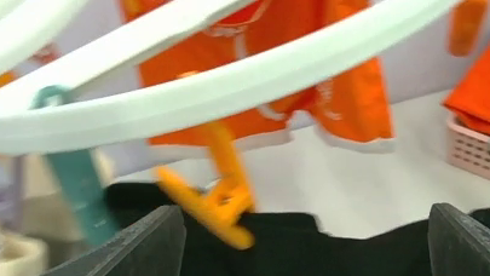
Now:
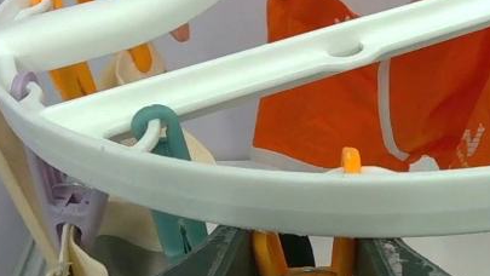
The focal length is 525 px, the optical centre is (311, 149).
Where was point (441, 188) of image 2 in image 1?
[230, 88]
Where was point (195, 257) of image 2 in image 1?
on the gripper
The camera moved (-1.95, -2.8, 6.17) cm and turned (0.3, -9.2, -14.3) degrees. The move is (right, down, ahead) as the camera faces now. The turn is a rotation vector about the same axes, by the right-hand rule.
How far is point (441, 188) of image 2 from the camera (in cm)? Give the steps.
In image 1: (230, 88)
Lens distortion: small
Without the rotation = (230, 88) rotated by (-0.3, 9.2, 14.3) degrees = (331, 84)
Shift in x = 331 - 441 = -110 px
Pixels from centre = 331 - 311 = 20 px
Depth = (focal length × move right - pixels from centre × move ahead) / shift = (525 × (-1.95) - 20 × 6.17) / (-110) = (-1023.75 - 123.4) / (-110) = -1147.15 / (-110) = 10.4 cm
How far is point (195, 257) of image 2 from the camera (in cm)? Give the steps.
In image 1: it moves with the camera, so can't triangulate
Depth ≈ 10.2 cm
